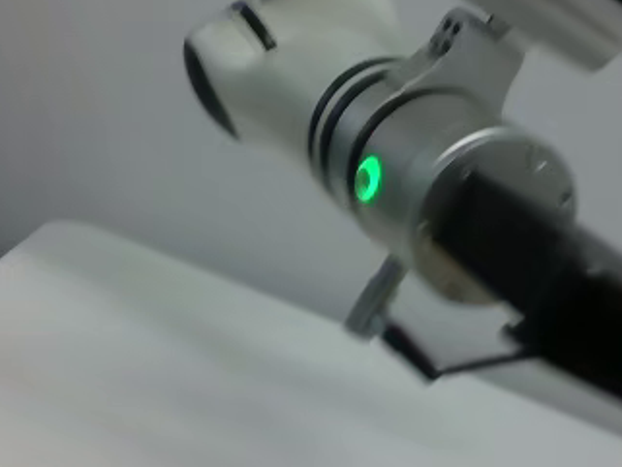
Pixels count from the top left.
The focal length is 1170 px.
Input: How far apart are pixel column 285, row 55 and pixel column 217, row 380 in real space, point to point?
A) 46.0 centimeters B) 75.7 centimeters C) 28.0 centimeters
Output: C)
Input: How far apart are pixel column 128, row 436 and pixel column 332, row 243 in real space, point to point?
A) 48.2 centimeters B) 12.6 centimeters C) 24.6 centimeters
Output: C)
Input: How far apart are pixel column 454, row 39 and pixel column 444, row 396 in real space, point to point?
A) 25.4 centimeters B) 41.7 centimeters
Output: B)
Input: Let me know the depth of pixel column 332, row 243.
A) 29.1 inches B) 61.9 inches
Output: A)
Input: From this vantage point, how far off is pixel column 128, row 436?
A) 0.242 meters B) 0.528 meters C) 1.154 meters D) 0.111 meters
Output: B)
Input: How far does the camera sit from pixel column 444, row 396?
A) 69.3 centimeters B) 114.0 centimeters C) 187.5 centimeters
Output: A)
